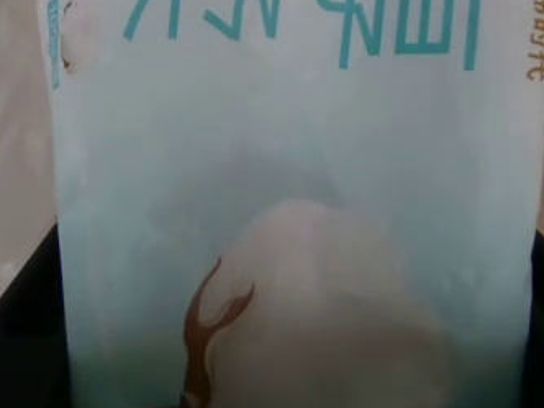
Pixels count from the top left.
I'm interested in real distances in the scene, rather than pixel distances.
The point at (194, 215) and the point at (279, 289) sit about 16 mm from each other.
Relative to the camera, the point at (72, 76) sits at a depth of 75 mm.
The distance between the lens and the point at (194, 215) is 77 mm.
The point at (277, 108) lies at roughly 74 mm from the camera.
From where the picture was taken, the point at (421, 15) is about 71 mm away.
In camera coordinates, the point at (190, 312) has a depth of 77 mm.
